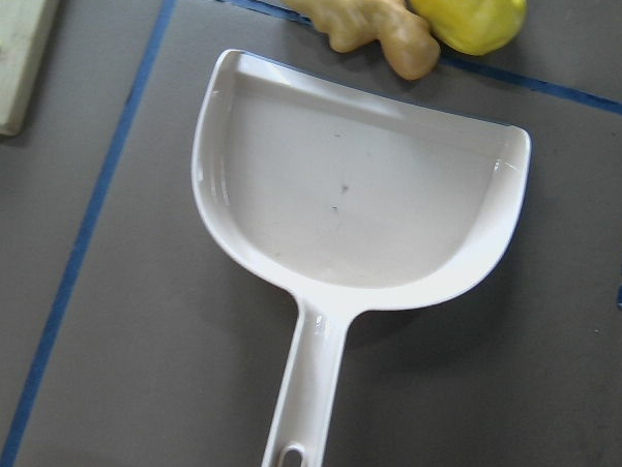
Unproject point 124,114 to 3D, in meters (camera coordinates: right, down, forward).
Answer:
(-0.137, -0.088, 0.357)

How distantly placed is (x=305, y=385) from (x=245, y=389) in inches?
2.98

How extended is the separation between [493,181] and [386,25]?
0.142 meters

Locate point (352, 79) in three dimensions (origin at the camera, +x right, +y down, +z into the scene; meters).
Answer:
(0.032, -0.120, 0.375)

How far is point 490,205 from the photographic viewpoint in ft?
1.173

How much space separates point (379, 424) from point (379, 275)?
102mm

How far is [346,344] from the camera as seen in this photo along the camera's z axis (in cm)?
33.9

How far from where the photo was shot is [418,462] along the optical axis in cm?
32.7

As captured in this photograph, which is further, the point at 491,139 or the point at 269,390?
the point at 491,139

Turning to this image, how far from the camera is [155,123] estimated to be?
357 mm

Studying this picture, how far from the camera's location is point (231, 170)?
352mm

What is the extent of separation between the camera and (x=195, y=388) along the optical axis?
327 mm

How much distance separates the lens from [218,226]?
12.30 inches

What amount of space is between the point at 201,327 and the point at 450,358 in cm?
17.8

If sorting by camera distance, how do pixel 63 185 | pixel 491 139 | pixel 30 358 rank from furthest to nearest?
pixel 491 139
pixel 63 185
pixel 30 358

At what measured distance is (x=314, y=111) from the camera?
365mm

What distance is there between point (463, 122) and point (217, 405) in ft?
0.899

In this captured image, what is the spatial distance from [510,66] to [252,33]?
20.7cm

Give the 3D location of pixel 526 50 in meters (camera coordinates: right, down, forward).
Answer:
(0.174, -0.149, 0.391)

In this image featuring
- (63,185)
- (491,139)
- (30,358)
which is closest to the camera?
(30,358)

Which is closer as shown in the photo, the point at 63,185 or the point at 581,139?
the point at 63,185

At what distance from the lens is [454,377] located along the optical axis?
13.37 inches
